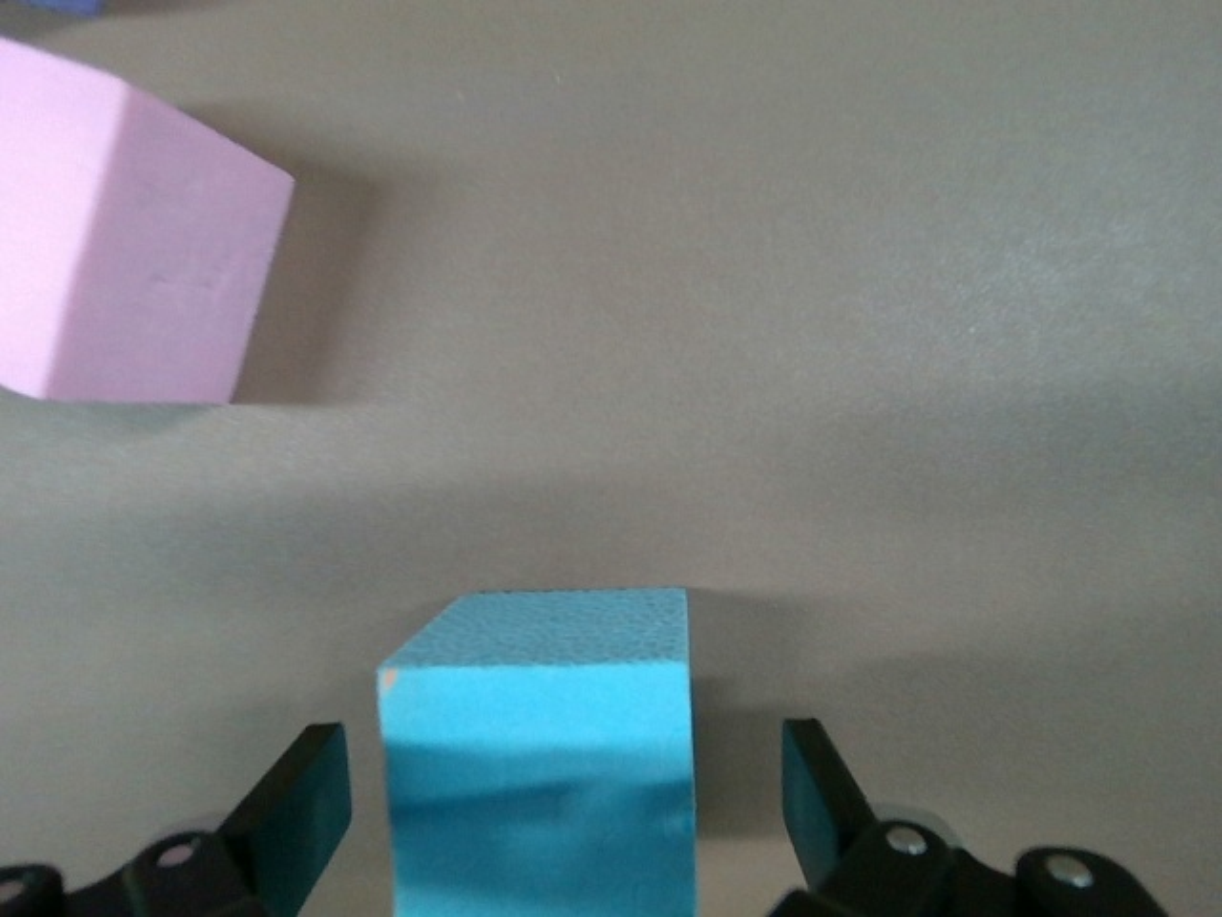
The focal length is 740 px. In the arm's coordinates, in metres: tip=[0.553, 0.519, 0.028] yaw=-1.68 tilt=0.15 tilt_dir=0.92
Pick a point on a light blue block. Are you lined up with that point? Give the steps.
Light blue block: at (537, 746)
Spot straight below the gripper: (567, 730)
Error right in the image ~ 0.002 m
Error up in the image ~ 0.013 m (as if seen from straight overhead; perspective puts the point's pixel below the landing spot)
Image right, in the arm's axes = (cos(yaw), sin(yaw)) = (cos(-1.68), sin(-1.68)) = (-0.109, -0.994)
Image up, in the arm's axes = (-sin(yaw), cos(yaw)) = (0.994, -0.109)
Move = error right * image right + error up * image up = 0.002 * (-0.109, -0.994) + 0.013 * (0.994, -0.109) = (0.013, -0.003) m
Target = tip + move = (0.553, 0.519) + (0.013, -0.003) = (0.566, 0.516) m
Distance to move = sqrt(0.013**2 + (-0.003)**2) = 0.013 m
Lined up (within 0.02 m)? 0.013 < 0.02, so yes
